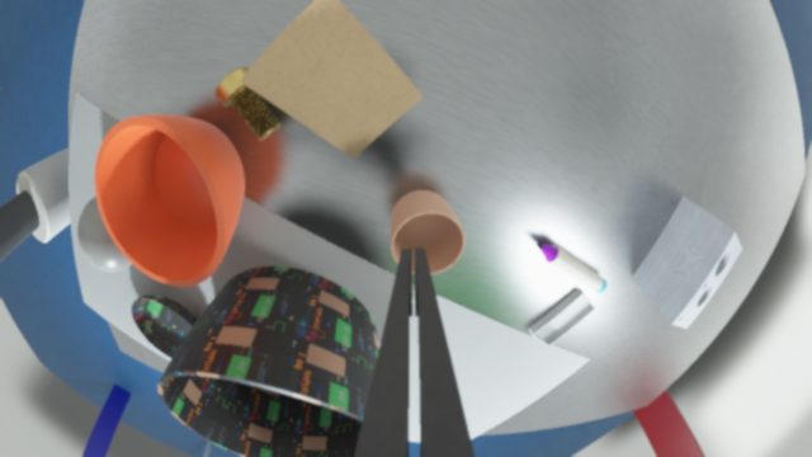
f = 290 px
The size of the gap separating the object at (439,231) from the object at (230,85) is 8.7 centimetres.
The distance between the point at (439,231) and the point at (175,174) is 19.4 centimetres.
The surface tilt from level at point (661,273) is 90°.
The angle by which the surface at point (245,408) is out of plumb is 5°.
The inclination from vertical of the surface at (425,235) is 90°.
